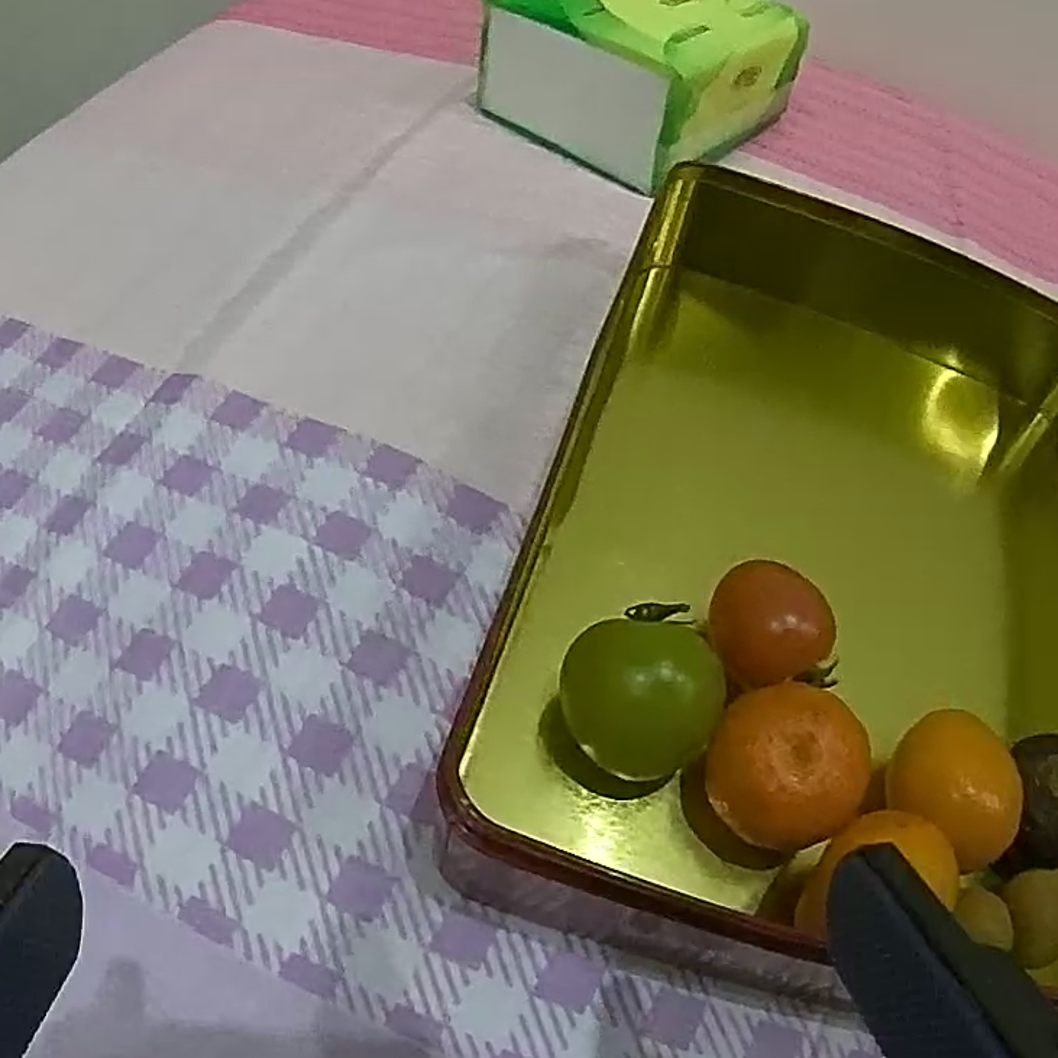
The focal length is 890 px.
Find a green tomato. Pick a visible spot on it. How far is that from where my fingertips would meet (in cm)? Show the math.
Where the fingertips would meet: pixel (451, 825), depth ≈ 13.1 cm
Green tomato: pixel (640, 691), depth ≈ 18.8 cm
Ahead = object depth − fingertip depth = 18.8 − 13.1 = 5.7 cm
Right of the fingertips ≈ 4.0 cm
Down from the fingertips ≈ -1.4 cm
Distance = √(ahead² + right² + down²) = √(5.7² + 4.0² + (-1.4)²) = 7.1 cm
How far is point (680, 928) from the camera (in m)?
0.158
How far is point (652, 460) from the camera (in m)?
0.259
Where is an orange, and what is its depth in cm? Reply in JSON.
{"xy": [953, 769], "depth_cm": 18.1}
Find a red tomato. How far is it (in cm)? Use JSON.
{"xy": [767, 618], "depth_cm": 20.3}
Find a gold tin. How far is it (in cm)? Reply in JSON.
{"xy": [817, 390], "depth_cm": 28.0}
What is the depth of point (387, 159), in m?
0.339
